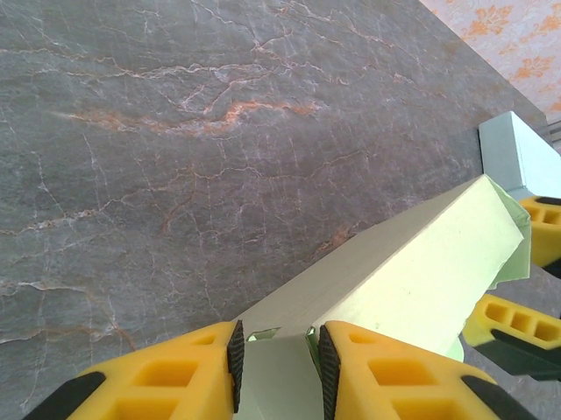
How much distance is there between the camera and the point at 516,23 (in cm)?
47.4

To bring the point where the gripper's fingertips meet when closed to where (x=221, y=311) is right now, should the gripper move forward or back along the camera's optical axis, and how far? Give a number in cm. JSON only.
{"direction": "forward", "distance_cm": 9.1}

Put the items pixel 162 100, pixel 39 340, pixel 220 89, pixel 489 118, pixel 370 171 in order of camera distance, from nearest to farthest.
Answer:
pixel 39 340 < pixel 162 100 < pixel 220 89 < pixel 370 171 < pixel 489 118

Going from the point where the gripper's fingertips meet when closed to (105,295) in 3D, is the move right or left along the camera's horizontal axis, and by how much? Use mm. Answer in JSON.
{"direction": "left", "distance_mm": 78}

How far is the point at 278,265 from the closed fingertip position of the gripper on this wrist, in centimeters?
12.0

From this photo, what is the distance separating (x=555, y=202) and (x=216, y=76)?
0.236 metres

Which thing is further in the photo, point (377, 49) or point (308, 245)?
point (377, 49)

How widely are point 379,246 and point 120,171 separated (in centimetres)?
13.1

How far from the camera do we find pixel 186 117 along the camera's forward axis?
201 mm

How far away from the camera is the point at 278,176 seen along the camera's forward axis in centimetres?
23.1

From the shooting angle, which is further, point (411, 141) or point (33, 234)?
point (411, 141)

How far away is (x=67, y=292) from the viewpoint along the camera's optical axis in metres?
0.147

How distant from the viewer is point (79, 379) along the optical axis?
62 millimetres

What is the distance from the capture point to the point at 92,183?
0.163m

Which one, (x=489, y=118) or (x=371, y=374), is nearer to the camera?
(x=371, y=374)

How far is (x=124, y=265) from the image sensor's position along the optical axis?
0.533 feet

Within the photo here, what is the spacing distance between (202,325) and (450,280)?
0.390 feet

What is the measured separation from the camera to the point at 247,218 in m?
0.209

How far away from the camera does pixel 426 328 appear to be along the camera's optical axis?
0.387ft

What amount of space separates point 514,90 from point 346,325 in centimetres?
67.1

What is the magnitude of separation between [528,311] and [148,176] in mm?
225

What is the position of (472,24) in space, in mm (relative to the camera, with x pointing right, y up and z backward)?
(275, 260, -477)

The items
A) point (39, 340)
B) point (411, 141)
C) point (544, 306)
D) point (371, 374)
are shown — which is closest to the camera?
point (371, 374)

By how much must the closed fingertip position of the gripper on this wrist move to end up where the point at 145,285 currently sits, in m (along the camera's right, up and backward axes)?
(-0.064, -0.001, -0.072)

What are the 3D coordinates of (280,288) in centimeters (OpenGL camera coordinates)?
(0.3, -4.6, -20.5)

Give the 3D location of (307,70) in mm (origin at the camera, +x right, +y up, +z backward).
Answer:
(25, 113, -276)

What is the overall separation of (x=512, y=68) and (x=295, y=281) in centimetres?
57.6
